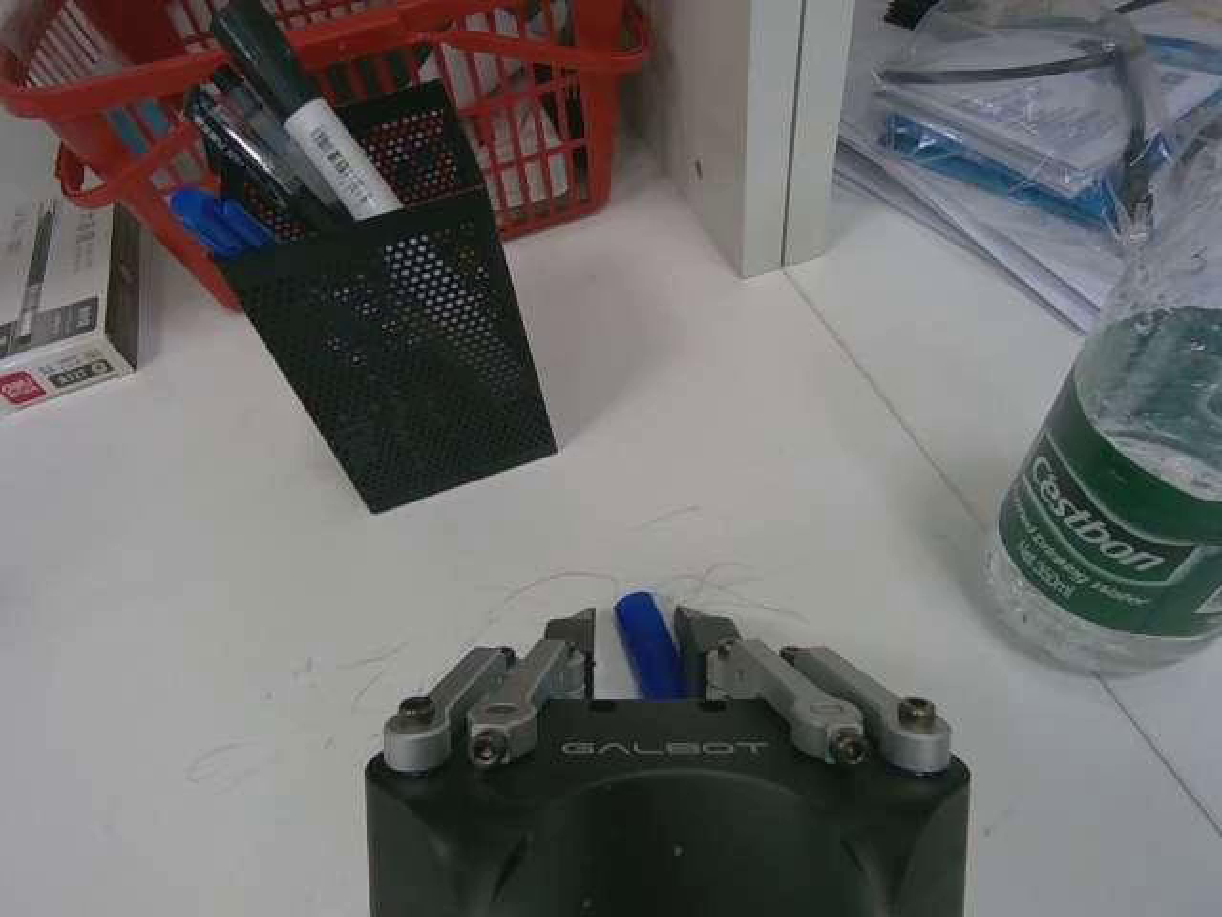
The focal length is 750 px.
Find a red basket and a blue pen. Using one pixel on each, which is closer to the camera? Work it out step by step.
Red basket: at (487, 86), depth: about 29.4 cm
Blue pen: at (648, 644), depth: about 21.2 cm
Compare the depths: 21.2 < 29.4
Answer: blue pen
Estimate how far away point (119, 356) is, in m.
0.33
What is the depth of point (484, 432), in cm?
25.7
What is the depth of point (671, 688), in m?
0.20
